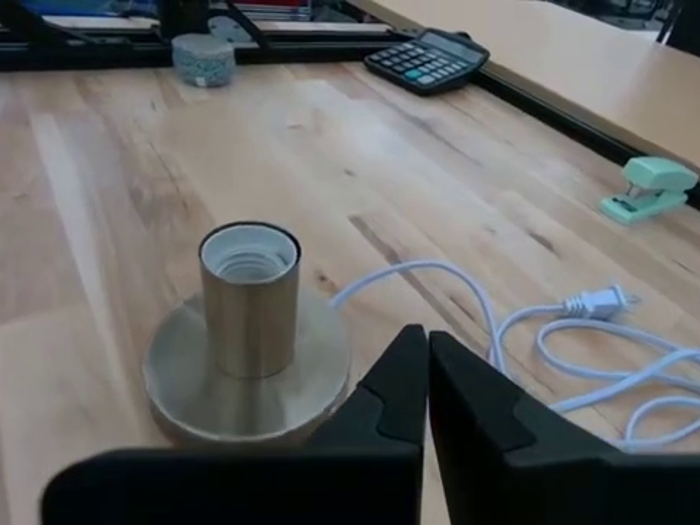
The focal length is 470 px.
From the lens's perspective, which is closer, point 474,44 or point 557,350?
point 557,350

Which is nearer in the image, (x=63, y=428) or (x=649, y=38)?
(x=63, y=428)

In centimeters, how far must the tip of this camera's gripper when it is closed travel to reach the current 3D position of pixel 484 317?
20.5

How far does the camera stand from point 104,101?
17.55 inches

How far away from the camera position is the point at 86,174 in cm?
35.8

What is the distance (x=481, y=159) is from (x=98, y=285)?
35.0 cm

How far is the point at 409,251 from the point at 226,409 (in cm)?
17.1

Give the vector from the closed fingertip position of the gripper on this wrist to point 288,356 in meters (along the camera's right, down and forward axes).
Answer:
(-0.049, 0.028, 0.130)

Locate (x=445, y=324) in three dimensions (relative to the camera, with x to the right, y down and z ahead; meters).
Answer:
(0.060, 0.038, 0.291)

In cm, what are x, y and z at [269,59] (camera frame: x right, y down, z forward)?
(-9.5, -24.2, 57.1)

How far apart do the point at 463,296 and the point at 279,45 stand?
422mm

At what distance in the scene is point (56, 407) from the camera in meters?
0.22

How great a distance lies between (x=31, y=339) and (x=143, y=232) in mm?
95

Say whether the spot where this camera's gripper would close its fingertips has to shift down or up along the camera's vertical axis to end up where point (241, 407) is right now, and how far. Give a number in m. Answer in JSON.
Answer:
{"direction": "down", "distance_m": 0.049}

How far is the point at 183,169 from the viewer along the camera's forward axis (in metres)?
0.38

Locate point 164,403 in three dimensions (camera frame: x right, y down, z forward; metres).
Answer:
(-0.086, 0.065, 0.226)

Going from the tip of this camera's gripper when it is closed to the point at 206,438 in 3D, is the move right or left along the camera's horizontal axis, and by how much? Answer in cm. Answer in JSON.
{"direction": "left", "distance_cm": 8.2}

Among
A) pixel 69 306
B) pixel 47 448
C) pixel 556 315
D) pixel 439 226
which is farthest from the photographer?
pixel 439 226

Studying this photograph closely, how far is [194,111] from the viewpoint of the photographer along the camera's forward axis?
0.45m

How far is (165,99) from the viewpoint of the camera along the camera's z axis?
0.47m

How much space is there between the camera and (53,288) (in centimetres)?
27.4

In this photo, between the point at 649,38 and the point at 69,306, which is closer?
the point at 69,306

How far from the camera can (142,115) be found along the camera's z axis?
43.5 centimetres

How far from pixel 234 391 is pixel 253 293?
2.32 inches

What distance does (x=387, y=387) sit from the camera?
0.07 m

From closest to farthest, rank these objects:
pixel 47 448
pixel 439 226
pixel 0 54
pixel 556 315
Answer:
pixel 47 448
pixel 556 315
pixel 439 226
pixel 0 54

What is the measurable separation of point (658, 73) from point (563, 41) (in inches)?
7.02
